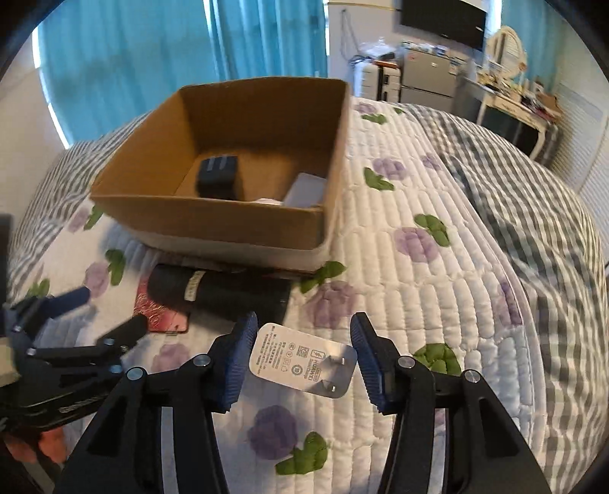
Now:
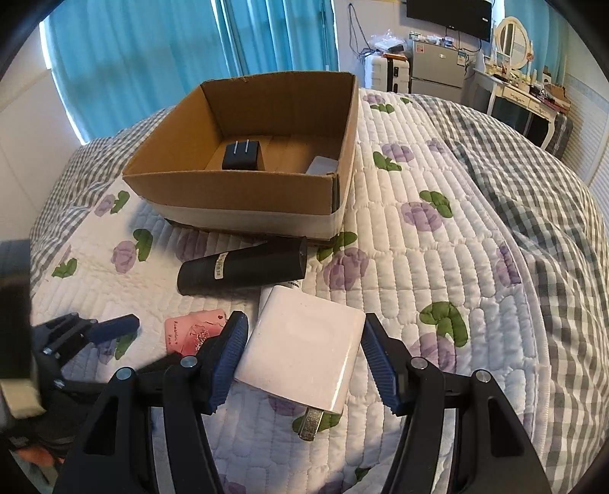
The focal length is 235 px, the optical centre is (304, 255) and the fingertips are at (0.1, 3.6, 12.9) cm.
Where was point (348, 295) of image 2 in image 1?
[334, 334]
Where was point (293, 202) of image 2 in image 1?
[274, 235]
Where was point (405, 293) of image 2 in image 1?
[397, 334]
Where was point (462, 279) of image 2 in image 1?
[459, 319]
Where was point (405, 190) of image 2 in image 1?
[399, 213]
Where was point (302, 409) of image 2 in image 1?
[284, 453]
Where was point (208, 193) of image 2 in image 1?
[181, 221]
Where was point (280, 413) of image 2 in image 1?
[262, 456]
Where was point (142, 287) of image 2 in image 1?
[115, 314]
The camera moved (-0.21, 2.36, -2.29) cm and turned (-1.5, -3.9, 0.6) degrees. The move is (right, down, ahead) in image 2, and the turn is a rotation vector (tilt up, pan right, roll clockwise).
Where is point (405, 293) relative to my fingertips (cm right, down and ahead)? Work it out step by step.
Match in image 1: (397, 334)
Lens distortion: too large to triangulate
Depth by eye ~ 18.0 cm
Right of the camera ~ 8.4 cm
Down from the camera ~ 3.2 cm
From the fingertips = (right, down, depth) - fingertips = (8.4, 3.2, 18.0) - (0.1, 3.6, 12.9) = (8.3, -0.4, 5.1) cm
Would closing now pinch that exact spot? no
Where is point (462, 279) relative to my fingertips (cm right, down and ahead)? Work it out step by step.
Match in image 1: (459, 319)
Lens distortion: too large to triangulate
Depth by eye ~ 16.3 cm
Right of the camera ~ 13.1 cm
Down from the camera ~ 2.0 cm
From the fingertips = (right, down, depth) - fingertips = (13.1, 2.0, 16.3) - (0.1, 3.6, 12.9) = (13.0, -1.6, 3.4) cm
Would closing now pinch that exact spot? no
